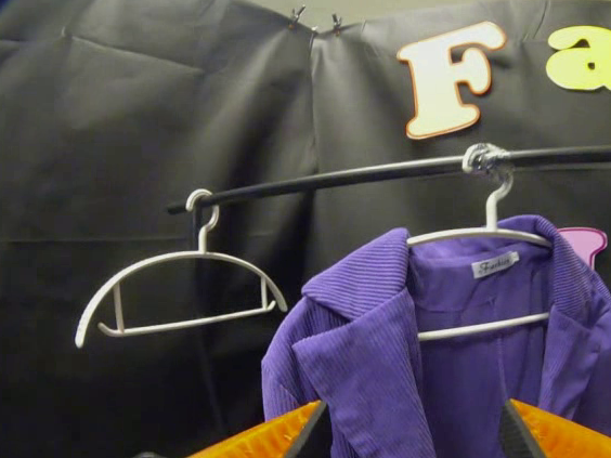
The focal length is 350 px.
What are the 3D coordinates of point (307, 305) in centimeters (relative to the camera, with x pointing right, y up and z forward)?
(-0.1, -5.6, 22.3)

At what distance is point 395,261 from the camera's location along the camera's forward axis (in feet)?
0.72

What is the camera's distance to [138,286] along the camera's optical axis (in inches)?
19.41

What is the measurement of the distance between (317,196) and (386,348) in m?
0.64

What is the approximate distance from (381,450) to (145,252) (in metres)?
0.46

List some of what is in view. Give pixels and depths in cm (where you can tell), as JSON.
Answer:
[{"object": "empty white hanger", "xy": [181, 290]}, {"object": "black horizontal clothes rail", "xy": [592, 158], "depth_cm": 21.7}, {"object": "purple ribbed jacket", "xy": [418, 414], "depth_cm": 18.4}, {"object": "white wire hanger", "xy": [486, 233]}]

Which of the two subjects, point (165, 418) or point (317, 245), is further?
point (317, 245)

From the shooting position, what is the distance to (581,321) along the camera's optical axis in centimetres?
22.1

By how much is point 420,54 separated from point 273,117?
39.1cm

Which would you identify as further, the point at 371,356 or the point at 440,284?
the point at 440,284

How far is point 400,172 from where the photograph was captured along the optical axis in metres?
0.31

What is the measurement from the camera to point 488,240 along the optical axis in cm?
27.1

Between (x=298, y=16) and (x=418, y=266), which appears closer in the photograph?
(x=418, y=266)

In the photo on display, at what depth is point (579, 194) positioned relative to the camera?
0.46m

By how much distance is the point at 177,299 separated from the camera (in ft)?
1.76

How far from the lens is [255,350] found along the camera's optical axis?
0.64 m

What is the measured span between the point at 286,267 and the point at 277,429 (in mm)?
628

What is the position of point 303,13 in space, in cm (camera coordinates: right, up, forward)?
(-7.5, 78.9, 93.7)
